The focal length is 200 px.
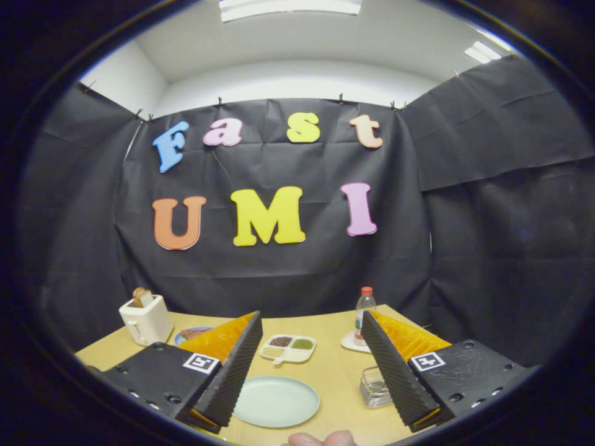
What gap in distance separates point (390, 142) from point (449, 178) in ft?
1.49

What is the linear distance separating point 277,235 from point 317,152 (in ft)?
1.81

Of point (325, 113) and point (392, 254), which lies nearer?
point (392, 254)

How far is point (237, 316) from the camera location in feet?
2.80

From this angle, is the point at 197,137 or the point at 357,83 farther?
the point at 357,83

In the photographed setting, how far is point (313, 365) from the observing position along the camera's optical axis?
1.341 feet

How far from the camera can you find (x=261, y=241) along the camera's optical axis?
0.93 metres

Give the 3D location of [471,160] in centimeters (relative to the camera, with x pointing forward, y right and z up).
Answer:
(63.1, 81.7, 36.2)

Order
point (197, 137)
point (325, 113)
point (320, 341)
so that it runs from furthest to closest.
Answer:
1. point (325, 113)
2. point (197, 137)
3. point (320, 341)

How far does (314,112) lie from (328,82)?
0.43m

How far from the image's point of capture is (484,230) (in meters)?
0.58

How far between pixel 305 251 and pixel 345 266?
218mm

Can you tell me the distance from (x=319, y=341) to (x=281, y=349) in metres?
0.14

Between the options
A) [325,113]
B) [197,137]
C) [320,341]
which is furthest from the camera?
[325,113]

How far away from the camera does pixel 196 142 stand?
0.94 metres

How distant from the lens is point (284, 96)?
1052 millimetres

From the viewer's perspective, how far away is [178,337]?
1.533 ft

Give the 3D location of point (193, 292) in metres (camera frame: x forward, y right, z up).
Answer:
(0.844, -0.529, -0.390)

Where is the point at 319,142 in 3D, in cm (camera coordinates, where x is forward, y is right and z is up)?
(103.3, 11.4, 52.1)

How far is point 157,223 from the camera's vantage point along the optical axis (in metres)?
0.86

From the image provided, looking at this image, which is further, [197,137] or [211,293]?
[197,137]

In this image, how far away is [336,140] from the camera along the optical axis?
1041 millimetres

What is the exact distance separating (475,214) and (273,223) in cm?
97.4
